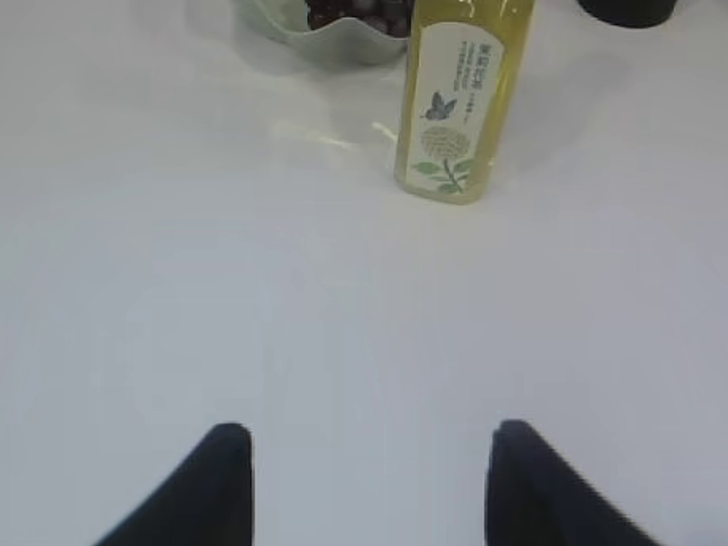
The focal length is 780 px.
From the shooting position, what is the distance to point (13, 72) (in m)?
0.511

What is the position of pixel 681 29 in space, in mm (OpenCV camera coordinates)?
(230, -177, 575)

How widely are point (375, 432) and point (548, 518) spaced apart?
28.2cm

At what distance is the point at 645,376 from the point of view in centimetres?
39.4

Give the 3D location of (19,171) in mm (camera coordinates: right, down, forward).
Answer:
(-201, -60, 458)

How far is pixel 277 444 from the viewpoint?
14.23 inches

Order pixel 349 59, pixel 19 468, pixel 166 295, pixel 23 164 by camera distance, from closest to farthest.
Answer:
pixel 19 468, pixel 166 295, pixel 23 164, pixel 349 59

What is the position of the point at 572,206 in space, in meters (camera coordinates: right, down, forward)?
(0.123, -0.039, 0.463)

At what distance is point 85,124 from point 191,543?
17.54 inches

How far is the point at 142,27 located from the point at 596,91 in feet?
1.031

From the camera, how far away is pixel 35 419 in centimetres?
36.4

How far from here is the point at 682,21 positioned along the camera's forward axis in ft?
1.905

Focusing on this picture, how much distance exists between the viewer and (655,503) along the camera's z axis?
353mm

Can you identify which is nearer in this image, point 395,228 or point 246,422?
point 246,422

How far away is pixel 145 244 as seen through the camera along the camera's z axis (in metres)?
0.430

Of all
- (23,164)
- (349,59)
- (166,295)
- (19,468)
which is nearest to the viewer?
(19,468)

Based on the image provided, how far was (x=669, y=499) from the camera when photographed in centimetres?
35.5

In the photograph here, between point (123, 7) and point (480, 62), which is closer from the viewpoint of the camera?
point (480, 62)

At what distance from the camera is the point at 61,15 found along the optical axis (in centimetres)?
55.1

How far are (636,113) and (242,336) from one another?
300 millimetres

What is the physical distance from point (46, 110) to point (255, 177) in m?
0.143

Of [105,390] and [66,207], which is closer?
[105,390]

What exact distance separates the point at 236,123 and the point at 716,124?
30.8cm
